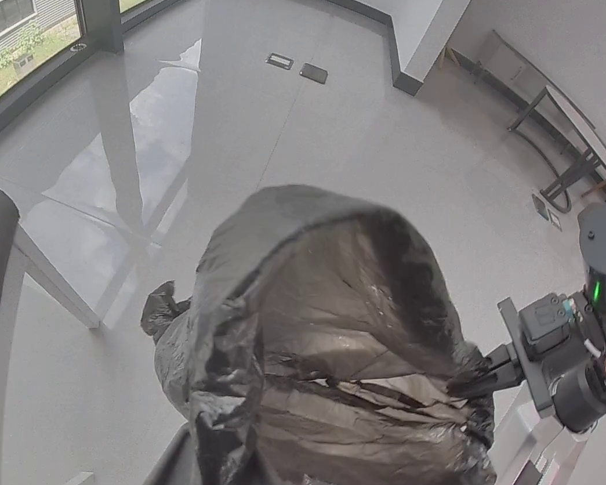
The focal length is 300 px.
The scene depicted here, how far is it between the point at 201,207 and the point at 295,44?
123.3 centimetres

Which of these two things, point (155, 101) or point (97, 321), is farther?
point (155, 101)

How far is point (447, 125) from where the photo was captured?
1595mm

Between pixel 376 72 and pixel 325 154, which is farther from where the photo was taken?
pixel 376 72

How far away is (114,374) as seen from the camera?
1.610 ft

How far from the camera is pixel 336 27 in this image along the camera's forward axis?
1877 millimetres

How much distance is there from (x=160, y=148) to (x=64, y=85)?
54.1 centimetres

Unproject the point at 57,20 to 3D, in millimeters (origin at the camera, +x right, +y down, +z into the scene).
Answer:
(-858, -918, 756)

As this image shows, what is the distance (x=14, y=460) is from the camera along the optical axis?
0.308 metres

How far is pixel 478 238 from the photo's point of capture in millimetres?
1166

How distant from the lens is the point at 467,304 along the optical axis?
0.960 m

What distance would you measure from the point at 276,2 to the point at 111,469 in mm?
2609

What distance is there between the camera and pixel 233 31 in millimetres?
1391

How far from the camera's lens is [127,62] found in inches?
39.40

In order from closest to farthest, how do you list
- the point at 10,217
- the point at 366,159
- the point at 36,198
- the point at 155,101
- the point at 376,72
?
the point at 10,217, the point at 36,198, the point at 155,101, the point at 366,159, the point at 376,72

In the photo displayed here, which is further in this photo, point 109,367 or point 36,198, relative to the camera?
point 36,198

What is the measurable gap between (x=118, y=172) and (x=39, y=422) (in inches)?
26.52

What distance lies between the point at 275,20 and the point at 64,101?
1372 millimetres

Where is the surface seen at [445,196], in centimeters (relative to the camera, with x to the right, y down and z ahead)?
(57.3, -18.1, 121.1)

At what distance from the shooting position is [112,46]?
0.987 metres

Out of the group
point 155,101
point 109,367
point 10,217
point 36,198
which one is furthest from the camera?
point 155,101

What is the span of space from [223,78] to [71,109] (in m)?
0.605

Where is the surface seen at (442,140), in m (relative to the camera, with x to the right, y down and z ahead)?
(0.696, -0.488, 1.461)
